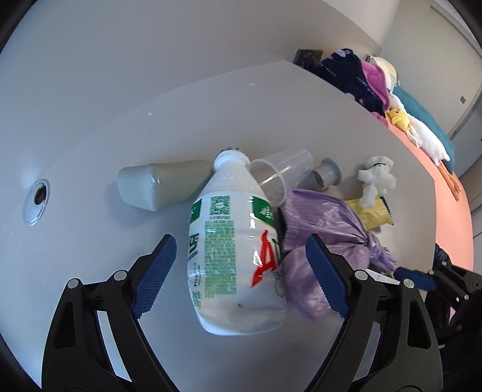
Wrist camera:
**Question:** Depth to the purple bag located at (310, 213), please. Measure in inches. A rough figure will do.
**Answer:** Roughly 6 inches

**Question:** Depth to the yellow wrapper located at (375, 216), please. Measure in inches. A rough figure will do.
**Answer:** Roughly 6 inches

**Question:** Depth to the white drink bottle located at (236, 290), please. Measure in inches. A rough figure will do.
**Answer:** Roughly 4 inches

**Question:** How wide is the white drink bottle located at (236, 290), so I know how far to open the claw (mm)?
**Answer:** Roughly 58 millimetres

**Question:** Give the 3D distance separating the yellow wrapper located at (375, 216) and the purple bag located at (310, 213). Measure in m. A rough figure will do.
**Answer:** Roughly 0.08 metres

